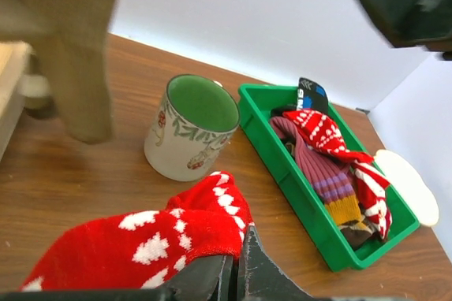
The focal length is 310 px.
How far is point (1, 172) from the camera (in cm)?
32.6
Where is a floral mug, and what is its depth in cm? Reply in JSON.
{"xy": [193, 128], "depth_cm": 36.0}
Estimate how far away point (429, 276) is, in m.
0.62
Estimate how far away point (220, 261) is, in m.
0.10
